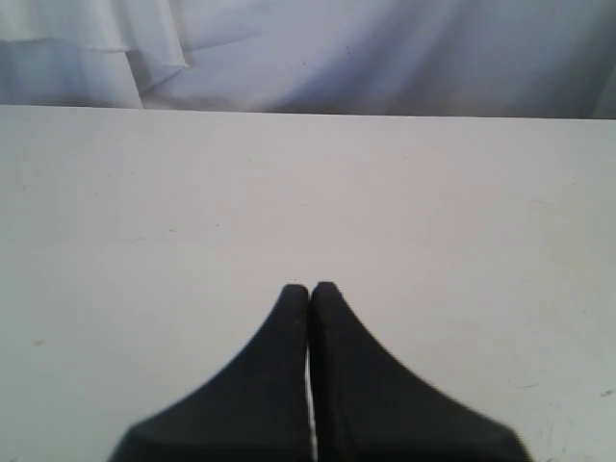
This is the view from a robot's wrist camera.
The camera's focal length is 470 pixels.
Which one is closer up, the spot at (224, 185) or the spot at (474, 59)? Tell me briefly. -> The spot at (224, 185) is the nearer one.
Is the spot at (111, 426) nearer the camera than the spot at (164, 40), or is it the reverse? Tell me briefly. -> The spot at (111, 426), by the look of it.
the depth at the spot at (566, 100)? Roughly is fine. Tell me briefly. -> It's 82 cm away.
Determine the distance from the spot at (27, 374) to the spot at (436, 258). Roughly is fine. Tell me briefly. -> 32 cm or so.
